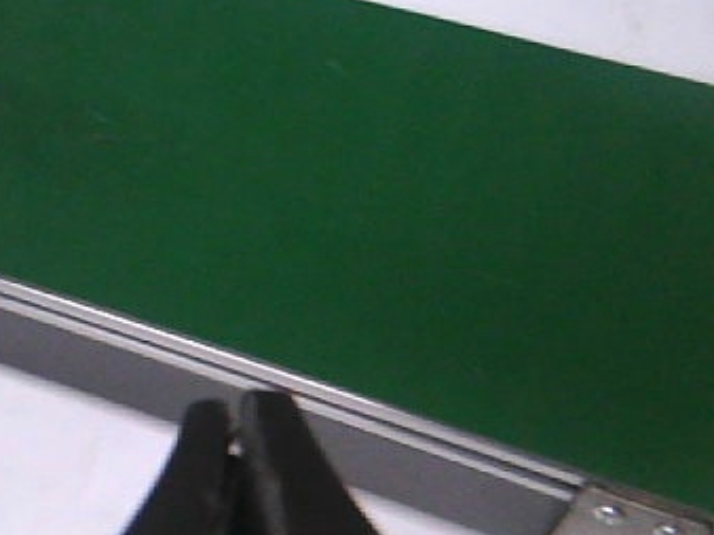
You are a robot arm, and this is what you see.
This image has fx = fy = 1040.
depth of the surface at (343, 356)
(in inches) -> Roughly 11.9 inches from the viewpoint.
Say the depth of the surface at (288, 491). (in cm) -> That's 9.0 centimetres.
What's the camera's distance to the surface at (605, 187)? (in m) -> The camera is 0.338 metres from the surface at (605, 187).
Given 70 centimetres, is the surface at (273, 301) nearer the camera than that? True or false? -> True.
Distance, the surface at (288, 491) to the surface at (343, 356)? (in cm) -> I get 21.1 centimetres.
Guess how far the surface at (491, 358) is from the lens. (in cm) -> It's 30.5 centimetres away.
